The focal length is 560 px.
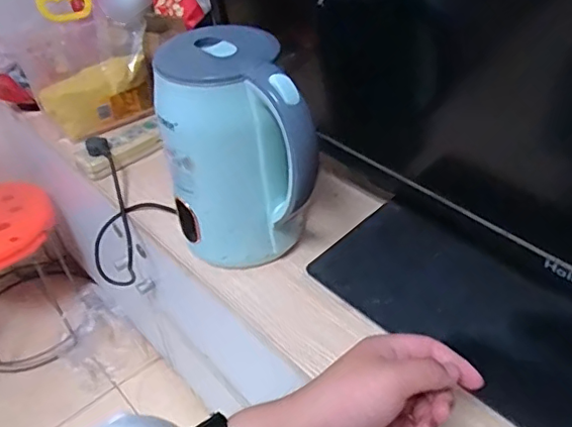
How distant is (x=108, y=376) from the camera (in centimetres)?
116.7

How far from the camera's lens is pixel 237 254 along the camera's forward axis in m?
0.66

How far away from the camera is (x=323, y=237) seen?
2.319 feet

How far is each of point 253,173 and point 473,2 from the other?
1661mm

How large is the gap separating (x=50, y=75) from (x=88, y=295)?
49.9 centimetres

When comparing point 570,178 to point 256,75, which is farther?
point 570,178

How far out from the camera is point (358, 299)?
0.62 m

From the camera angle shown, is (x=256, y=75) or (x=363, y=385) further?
(x=256, y=75)

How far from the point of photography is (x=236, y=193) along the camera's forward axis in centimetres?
61.8

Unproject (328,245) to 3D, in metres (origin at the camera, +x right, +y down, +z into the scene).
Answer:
(0.053, 0.040, 0.694)

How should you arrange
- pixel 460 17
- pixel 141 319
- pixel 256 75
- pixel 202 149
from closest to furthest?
pixel 256 75 < pixel 202 149 < pixel 141 319 < pixel 460 17

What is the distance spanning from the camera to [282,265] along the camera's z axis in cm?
69.4

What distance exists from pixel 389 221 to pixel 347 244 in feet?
0.21

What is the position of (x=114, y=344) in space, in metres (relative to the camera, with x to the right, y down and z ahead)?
(-0.363, 0.279, 1.224)

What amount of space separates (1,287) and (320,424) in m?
1.28

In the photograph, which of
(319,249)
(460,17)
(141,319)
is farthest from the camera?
(460,17)

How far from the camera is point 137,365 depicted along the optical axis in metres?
1.20

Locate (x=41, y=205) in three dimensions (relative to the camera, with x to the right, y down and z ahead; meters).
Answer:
(-0.471, -0.016, 1.110)

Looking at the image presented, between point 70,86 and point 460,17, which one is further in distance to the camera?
point 460,17

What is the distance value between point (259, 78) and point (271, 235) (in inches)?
7.61

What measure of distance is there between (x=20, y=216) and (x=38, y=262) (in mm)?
371

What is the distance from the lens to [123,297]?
1199mm

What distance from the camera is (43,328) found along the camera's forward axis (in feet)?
4.09
